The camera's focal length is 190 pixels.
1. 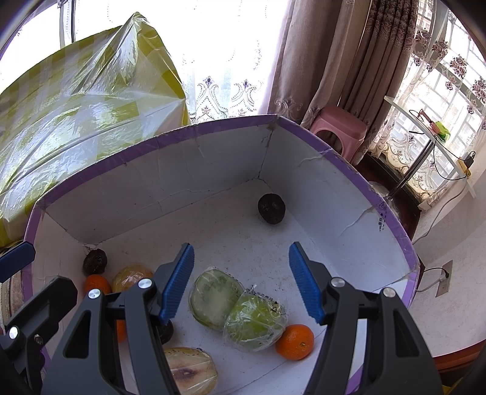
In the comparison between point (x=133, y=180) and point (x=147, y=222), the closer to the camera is point (x=133, y=180).
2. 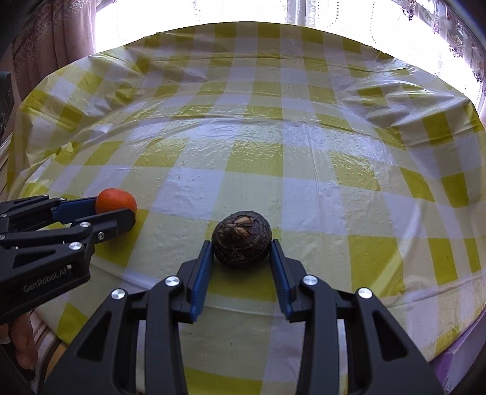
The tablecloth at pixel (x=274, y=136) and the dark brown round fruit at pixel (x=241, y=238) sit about 15.1 centimetres from each other.
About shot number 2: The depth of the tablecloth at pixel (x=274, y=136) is 21.6 centimetres.
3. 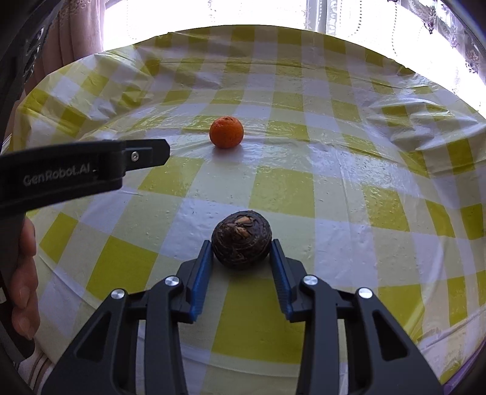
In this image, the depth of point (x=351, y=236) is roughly 13.3 centimetres.
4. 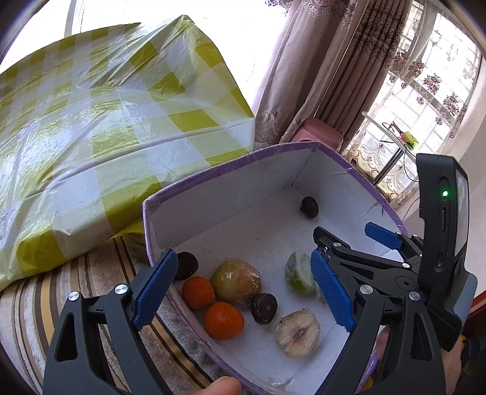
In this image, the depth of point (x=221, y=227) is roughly 27.1 centimetres.
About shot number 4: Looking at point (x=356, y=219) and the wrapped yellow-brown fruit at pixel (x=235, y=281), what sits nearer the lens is the wrapped yellow-brown fruit at pixel (x=235, y=281).
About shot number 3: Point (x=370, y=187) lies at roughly 16.8 centimetres from the camera.
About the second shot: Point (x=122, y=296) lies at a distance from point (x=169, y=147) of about 18.5 centimetres.
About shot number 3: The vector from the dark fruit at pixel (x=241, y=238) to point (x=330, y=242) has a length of 7.3 centimetres.
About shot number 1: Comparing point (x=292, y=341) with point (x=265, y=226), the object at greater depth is point (x=265, y=226).
